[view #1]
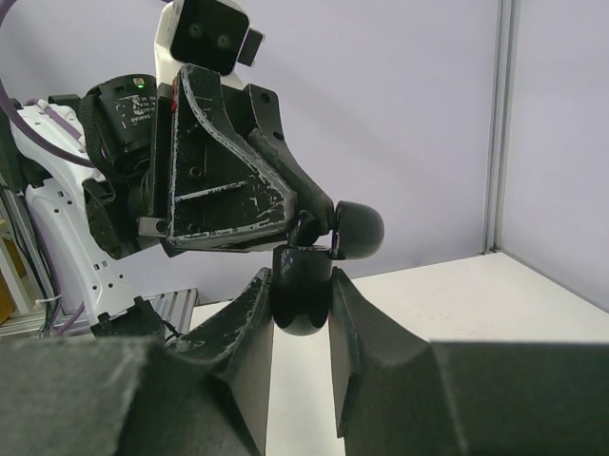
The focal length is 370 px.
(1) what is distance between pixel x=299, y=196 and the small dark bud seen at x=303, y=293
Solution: 1.9in
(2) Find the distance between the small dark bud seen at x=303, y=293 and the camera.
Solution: 4.8in or so.
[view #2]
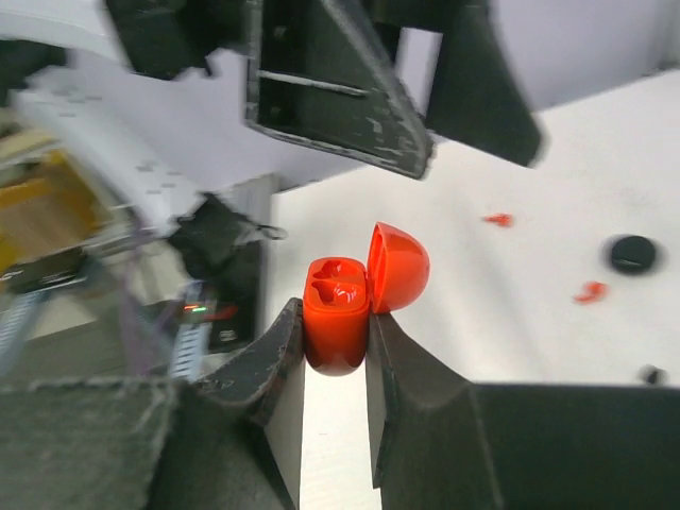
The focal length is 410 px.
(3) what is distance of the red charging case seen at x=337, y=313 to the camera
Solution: Depth: 4.7in.
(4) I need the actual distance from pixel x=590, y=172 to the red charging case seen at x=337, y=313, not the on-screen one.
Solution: 21.7in or so.
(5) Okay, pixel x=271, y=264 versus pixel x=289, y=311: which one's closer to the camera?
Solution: Closer: pixel x=289, y=311
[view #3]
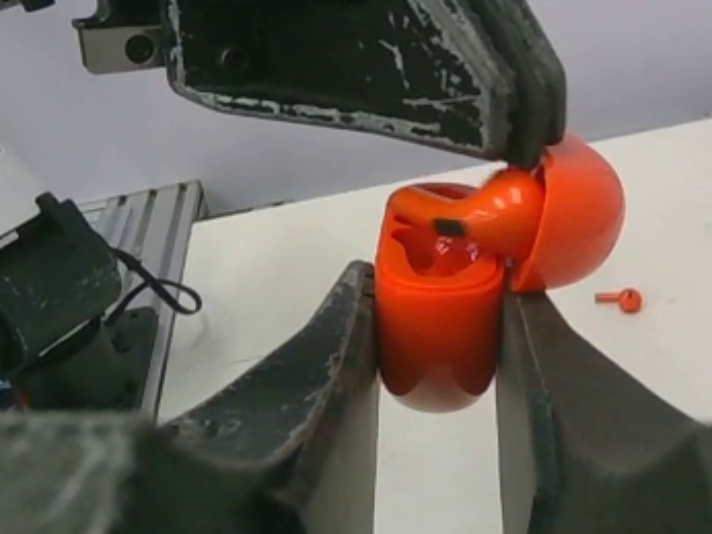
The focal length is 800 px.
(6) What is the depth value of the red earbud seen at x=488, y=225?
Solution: About 4.7in from the camera.
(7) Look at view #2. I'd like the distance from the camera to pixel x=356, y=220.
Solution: Roughly 24.3in from the viewpoint.
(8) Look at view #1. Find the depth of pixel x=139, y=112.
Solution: That's 10.4in.
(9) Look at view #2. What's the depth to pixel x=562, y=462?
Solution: Around 1.2in.
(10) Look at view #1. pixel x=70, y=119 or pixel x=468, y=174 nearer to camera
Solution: Pixel x=70, y=119 is closer to the camera.
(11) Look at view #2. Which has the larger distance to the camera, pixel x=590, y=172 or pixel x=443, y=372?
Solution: Pixel x=590, y=172 is farther.
